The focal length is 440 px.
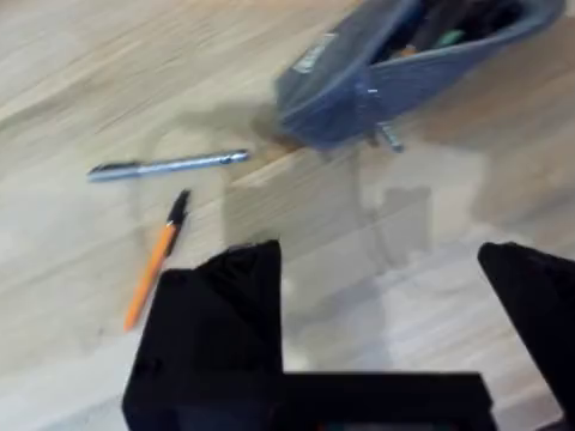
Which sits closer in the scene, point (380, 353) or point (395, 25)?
point (395, 25)

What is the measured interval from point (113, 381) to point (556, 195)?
0.461 meters

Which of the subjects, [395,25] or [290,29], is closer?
[395,25]

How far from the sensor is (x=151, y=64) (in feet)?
1.262

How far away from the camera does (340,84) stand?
0.306 m

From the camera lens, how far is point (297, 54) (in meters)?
0.390

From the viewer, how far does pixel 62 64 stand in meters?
0.381

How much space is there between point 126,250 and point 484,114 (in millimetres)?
355

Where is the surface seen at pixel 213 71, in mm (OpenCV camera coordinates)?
(-65, -128, 388)

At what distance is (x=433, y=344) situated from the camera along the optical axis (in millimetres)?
429

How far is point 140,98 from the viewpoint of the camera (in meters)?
0.388

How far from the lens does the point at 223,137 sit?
39.6cm

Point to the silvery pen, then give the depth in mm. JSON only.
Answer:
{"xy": [169, 167], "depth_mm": 392}

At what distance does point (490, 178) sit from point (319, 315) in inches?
8.15

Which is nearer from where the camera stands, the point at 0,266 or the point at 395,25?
the point at 395,25

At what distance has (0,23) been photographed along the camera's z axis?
0.374 meters

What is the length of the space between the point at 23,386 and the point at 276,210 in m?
0.297

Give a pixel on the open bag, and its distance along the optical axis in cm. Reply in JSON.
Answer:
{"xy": [421, 58], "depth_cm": 32.2}

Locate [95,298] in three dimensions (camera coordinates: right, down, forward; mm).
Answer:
(-181, 78, 408)
